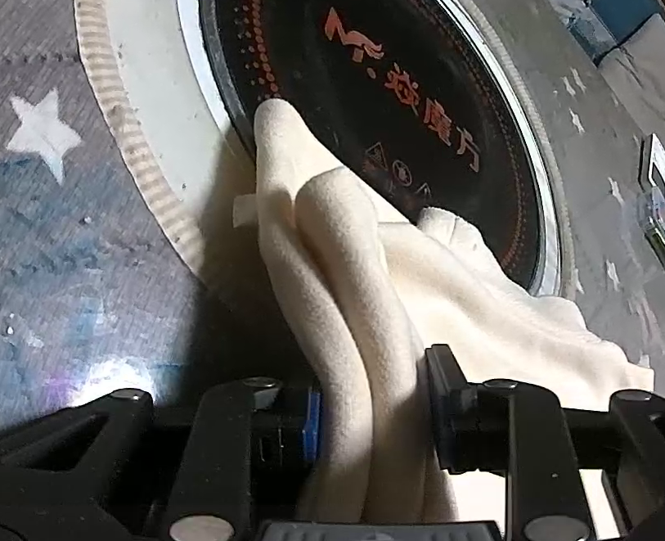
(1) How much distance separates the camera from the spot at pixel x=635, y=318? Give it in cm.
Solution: 40.3 centimeters
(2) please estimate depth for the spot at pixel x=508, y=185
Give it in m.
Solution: 0.333 meters
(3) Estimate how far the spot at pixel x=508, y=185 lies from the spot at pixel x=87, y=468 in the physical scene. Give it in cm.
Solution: 30.0 centimeters
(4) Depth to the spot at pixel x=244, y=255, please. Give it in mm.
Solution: 175 millimeters
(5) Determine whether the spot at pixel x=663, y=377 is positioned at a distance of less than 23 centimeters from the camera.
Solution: No
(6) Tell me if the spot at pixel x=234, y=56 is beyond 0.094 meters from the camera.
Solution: Yes
